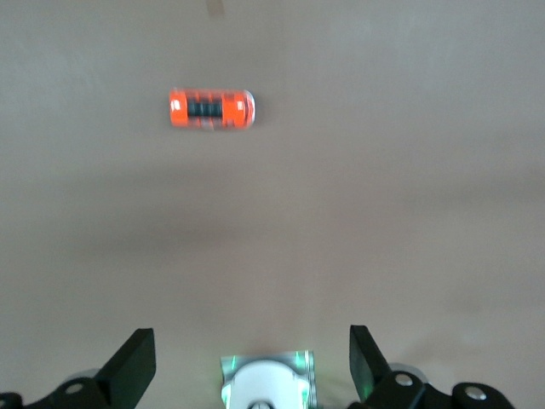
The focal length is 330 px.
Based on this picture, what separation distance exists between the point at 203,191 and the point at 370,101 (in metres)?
0.309

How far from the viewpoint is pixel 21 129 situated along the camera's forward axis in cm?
52.5

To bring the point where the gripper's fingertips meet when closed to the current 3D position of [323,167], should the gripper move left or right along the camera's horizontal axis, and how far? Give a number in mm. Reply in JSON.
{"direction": "right", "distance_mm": 91}

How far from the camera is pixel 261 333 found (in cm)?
66.6

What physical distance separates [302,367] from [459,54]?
646 millimetres

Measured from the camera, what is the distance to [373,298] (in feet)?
2.106

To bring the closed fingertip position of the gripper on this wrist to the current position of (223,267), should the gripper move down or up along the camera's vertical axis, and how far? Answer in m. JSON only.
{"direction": "down", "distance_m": 0.047}

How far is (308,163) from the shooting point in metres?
0.550

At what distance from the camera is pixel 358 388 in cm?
12.9

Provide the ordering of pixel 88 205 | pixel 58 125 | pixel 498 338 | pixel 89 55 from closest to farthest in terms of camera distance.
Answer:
1. pixel 89 55
2. pixel 58 125
3. pixel 88 205
4. pixel 498 338

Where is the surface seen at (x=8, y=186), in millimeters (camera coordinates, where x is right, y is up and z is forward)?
(-451, 37, 555)

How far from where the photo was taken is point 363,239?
59.9 centimetres

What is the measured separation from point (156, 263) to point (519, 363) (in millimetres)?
784

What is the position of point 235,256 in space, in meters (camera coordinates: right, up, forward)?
(-0.073, -0.088, 0.606)

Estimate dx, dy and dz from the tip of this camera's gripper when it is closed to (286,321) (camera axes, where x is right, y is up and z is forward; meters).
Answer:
(0.033, -0.164, 0.493)

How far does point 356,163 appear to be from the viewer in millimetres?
551

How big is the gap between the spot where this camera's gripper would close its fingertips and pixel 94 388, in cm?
7.7

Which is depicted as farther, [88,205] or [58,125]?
[88,205]

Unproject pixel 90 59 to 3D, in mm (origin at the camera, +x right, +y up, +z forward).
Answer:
(-278, 224, 492)

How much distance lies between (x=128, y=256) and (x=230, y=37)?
0.414 metres

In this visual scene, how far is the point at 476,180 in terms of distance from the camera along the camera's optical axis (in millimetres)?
564

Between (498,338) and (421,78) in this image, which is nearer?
(421,78)

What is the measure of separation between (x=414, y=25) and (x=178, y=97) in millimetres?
362

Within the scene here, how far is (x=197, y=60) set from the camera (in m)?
0.496

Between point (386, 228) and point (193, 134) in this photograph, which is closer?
point (193, 134)

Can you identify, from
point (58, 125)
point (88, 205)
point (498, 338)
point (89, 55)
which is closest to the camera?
point (89, 55)

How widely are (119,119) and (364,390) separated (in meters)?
0.531
